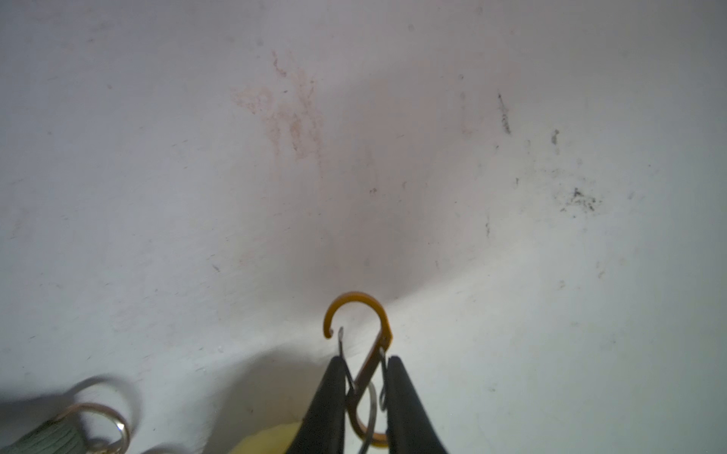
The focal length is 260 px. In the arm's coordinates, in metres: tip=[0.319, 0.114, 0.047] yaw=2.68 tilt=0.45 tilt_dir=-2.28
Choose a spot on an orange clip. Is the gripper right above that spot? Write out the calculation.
Orange clip: at (356, 298)
Going straight down, the gripper lands at: (357, 328)
Gap right in the image: about 0.000 m
Gap up in the image: about 0.014 m
Image right, in the arm's axes = (cos(yaw), sin(yaw)) = (cos(2.68), sin(2.68)) = (-0.895, 0.445)
Image up, in the arm's axes = (-sin(yaw), cos(yaw)) = (-0.445, -0.895)
Move = gap right * image right + gap up * image up = 0.000 * (-0.895, 0.445) + 0.014 * (-0.445, -0.895) = (-0.006, -0.013) m
New position = tip + move = (0.319, 0.114) + (-0.006, -0.013) = (0.313, 0.101) m
Length of the move = sqrt((-0.006)^2 + (-0.013)^2) = 0.014 m
Lined up (within 0.02 m)? 0.014 < 0.02, so yes
